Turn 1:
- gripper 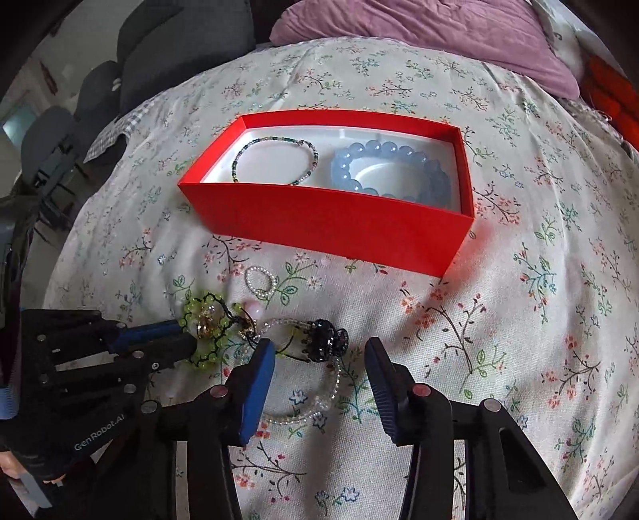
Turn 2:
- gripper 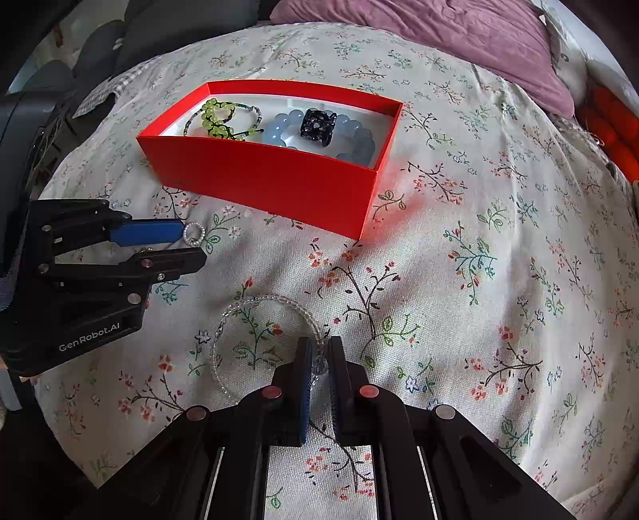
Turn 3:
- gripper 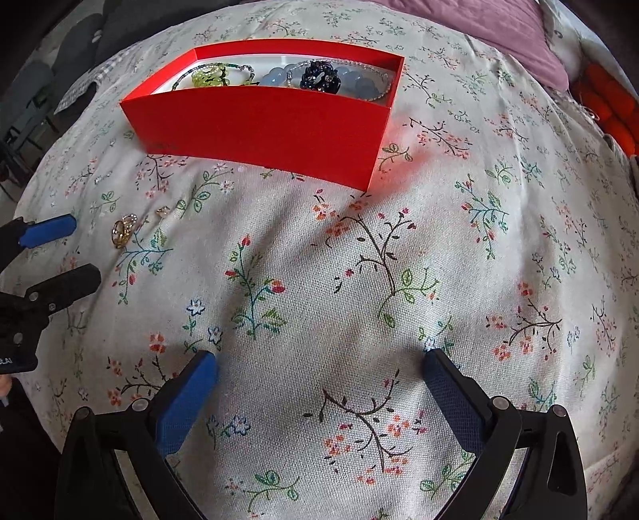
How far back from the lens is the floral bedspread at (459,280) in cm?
I'd estimate 11.3 cm.
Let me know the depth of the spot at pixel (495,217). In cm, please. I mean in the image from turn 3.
Around 12.4 cm.
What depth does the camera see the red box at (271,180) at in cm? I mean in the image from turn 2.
The camera is 12.9 cm from the red box at (271,180).
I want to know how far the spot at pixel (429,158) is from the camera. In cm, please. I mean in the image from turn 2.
Looks like 18.3 cm.
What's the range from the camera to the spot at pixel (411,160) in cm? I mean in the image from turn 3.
The spot at pixel (411,160) sits about 13.8 cm away.
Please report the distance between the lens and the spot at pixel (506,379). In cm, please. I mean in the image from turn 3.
9.5 cm or so.
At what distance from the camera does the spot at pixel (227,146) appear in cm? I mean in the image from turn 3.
Close to 12.5 cm.
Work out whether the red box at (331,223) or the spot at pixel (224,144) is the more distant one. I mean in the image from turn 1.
The spot at pixel (224,144) is further.
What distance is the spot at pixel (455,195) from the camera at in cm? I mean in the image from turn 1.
Maybe 11.6 cm.
